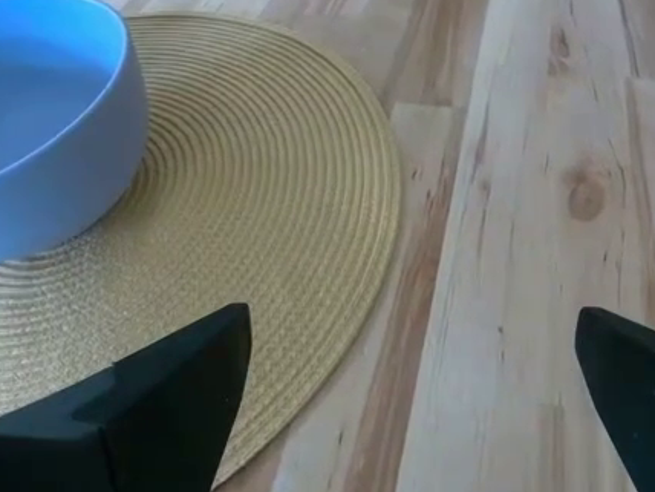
Taking 300 mm as the threshold, is point <378, 480> beyond it from the camera? Yes or no? No
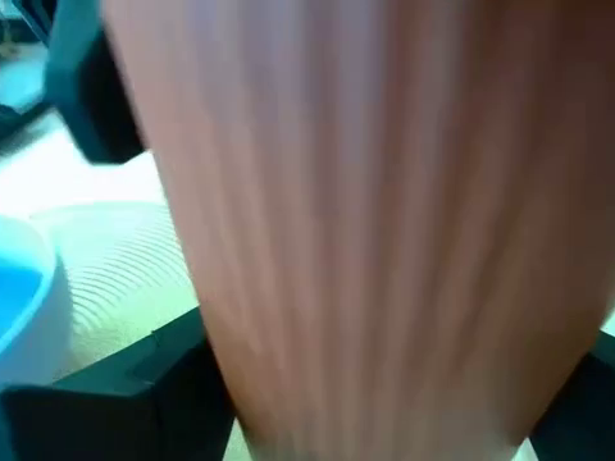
Taking 100 mm as the threshold, is point <342, 386> beyond it from the camera? Yes or no? No
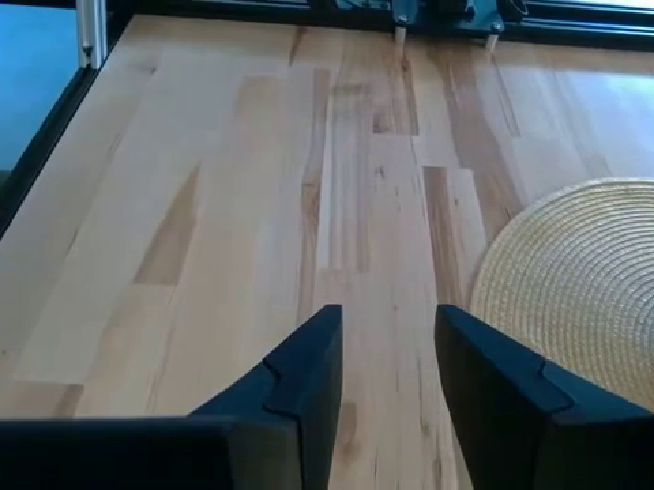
Taking 700 mm as the threshold, is point <131, 252> beyond it from the camera? Yes or no? No
